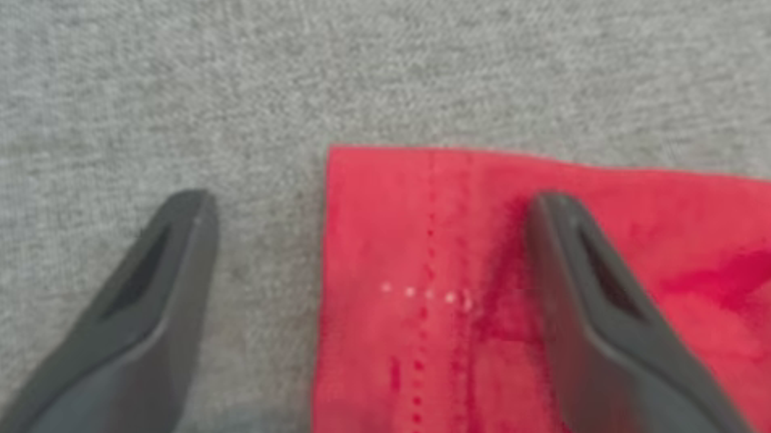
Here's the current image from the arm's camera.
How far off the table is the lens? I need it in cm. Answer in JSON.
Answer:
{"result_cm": 10}
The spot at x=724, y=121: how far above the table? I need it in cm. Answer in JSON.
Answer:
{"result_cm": 0}
